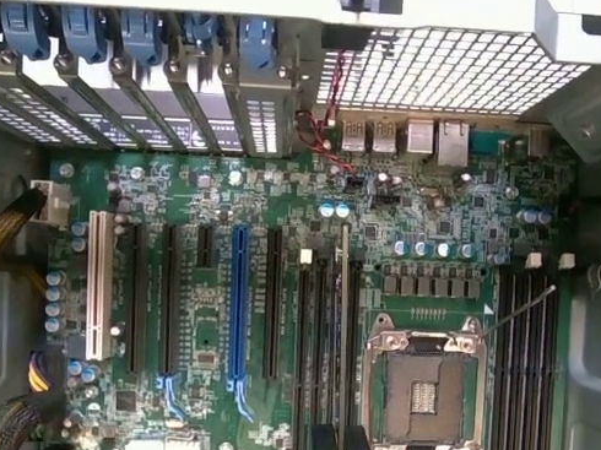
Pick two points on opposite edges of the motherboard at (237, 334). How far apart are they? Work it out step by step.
Real size ≈ 27.4 cm
Endpoints: (49, 344), (496, 321)
Size in pixels = √((496 − 49)² + (344 − 321)²) = 448 px
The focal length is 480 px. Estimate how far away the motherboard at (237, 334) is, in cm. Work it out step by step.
Depth = focal length × real size ÷ size in pixels = 480 × 27.4 ÷ 448 = 29.4 cm
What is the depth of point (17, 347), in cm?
27.2
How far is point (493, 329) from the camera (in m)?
0.298
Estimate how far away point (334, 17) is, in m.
0.142
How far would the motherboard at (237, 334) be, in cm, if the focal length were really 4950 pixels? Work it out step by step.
Depth = focal length × real size ÷ size in pixels = 4950 × 27.4 ÷ 448 = 302.7 cm
